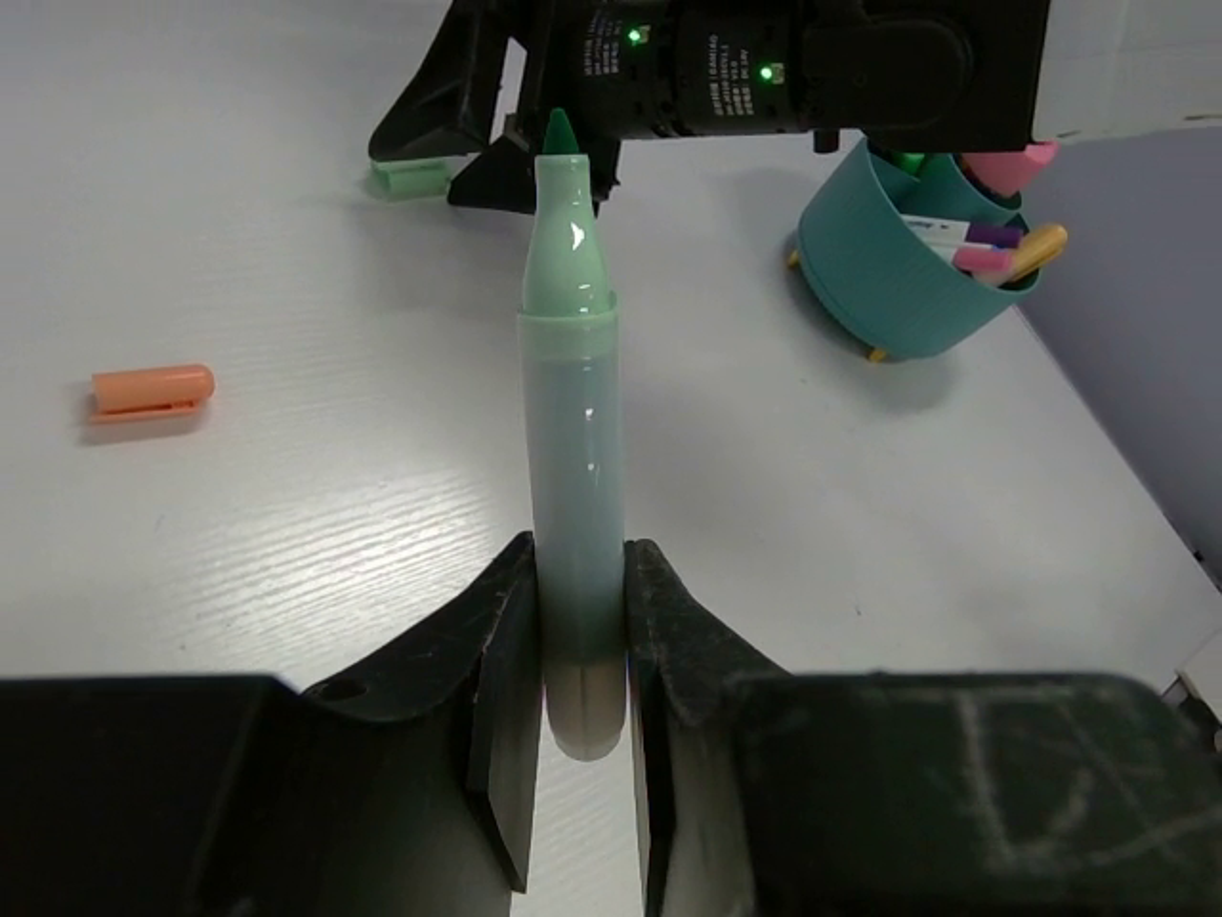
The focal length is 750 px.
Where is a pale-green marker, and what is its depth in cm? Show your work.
Location: (569, 316)
Edge pixels: (527, 436), (620, 433)
Apparent span = sqrt((620 - 527)^2 + (436 - 433)^2) = 93 px
Physical span ≈ 1.4 cm
Depth = focal length * physical span / apparent span = 750 * 1.4 / 93 = 11.3 cm
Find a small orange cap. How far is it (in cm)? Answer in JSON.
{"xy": [167, 390], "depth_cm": 28.1}
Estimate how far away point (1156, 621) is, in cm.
52.2
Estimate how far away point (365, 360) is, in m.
0.345
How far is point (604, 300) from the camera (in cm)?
10.5
